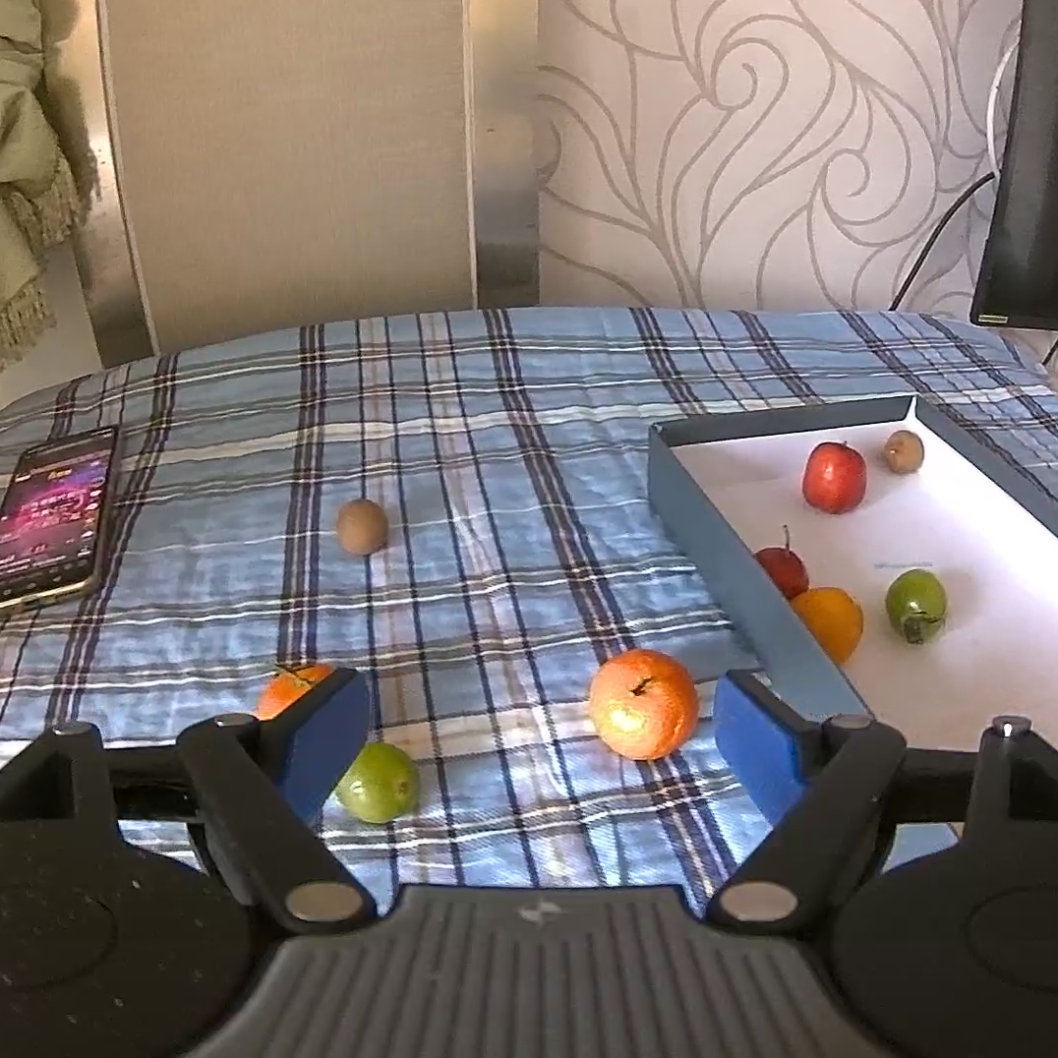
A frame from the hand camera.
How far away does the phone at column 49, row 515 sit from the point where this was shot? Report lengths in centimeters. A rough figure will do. 34 cm from the camera.
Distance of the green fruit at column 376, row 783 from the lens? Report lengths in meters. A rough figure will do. The depth is 0.21 m.
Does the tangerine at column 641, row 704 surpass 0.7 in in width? Yep.
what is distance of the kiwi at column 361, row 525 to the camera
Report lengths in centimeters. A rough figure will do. I'd say 33 cm.
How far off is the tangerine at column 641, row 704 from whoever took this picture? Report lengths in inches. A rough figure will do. It's about 9 in away.
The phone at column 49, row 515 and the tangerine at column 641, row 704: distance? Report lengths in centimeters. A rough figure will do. Straight line: 33 cm.
